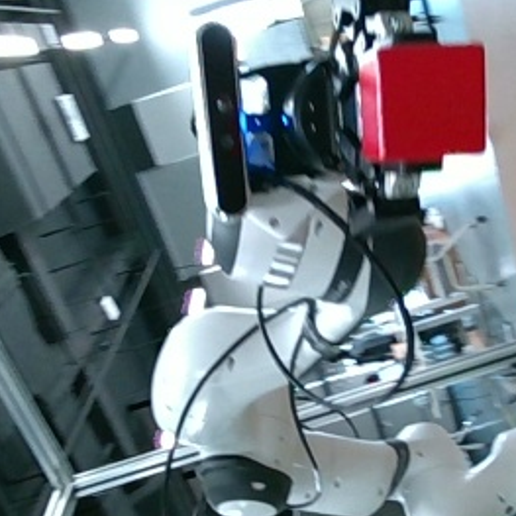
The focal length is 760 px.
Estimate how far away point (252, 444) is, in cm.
81.6
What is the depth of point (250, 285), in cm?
51.5
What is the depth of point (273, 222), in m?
0.45
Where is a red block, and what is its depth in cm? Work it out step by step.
Location: (422, 89)
Edges: (361, 103), (485, 103)
Span in the image = 485 - 361 = 124 px
Real span ≈ 5.8 cm
Distance from the camera = focal length · real span / span in the image = 760 · 5.8 / 124 = 35.5 cm
